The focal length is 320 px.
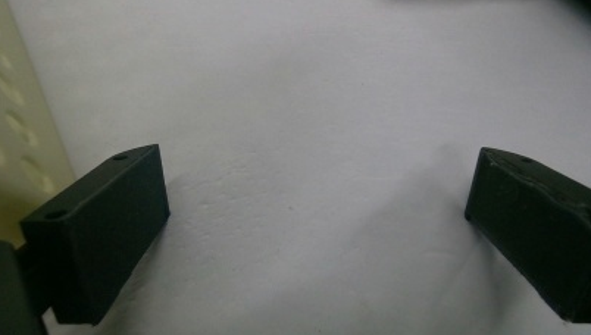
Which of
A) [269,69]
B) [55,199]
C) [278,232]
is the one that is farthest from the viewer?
[269,69]

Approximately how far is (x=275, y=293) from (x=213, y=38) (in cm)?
9.8

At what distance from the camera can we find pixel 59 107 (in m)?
0.112

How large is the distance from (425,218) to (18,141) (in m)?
0.112

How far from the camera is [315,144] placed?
0.355 ft

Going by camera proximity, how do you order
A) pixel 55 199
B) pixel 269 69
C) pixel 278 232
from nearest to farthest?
pixel 55 199 < pixel 278 232 < pixel 269 69

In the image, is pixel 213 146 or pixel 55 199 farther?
pixel 213 146

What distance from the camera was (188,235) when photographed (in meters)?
0.095

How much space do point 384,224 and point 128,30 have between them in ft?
0.402

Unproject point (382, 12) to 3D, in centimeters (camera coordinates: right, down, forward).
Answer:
(3.7, -6.6, 13.4)

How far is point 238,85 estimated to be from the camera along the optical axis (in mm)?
117

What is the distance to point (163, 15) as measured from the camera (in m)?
0.131

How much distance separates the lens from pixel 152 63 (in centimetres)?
12.1

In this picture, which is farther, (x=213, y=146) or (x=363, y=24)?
(x=363, y=24)

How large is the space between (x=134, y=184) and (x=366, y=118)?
3.02 inches

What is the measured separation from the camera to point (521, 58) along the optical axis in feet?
0.414

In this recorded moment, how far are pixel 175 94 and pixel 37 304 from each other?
7.9 cm

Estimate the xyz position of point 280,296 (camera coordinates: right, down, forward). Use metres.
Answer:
(-0.004, 0.036, 0.089)

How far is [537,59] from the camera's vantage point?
0.413 feet

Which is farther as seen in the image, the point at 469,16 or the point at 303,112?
the point at 469,16

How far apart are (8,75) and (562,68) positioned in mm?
192

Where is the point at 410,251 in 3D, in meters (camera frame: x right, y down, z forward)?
(0.034, 0.025, 0.094)

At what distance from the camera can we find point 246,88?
4.60 inches
